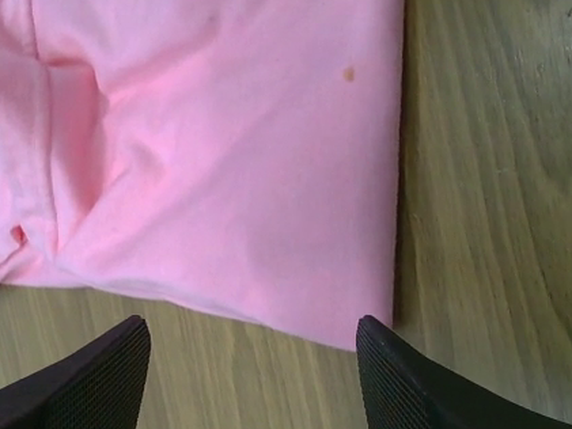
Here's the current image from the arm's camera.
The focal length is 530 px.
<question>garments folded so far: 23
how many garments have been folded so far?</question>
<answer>23 garments</answer>
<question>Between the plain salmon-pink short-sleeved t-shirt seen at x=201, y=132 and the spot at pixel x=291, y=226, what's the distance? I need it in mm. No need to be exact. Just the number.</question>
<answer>59</answer>
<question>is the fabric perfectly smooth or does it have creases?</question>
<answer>it has some creases and folds, mostly towards the left side.</answer>
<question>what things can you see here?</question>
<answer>pink fabric, wooden surface, two black gripper fingers</answer>
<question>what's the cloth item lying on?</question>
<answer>a wooden surface</answer>
